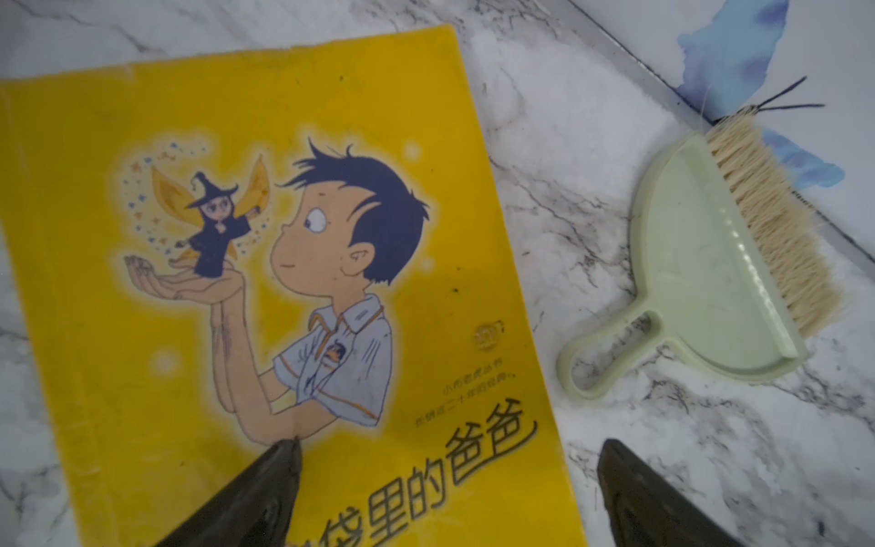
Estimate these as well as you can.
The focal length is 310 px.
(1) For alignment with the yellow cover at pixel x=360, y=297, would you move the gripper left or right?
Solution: left
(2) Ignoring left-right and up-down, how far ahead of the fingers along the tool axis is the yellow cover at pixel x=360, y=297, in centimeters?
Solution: 2.9cm
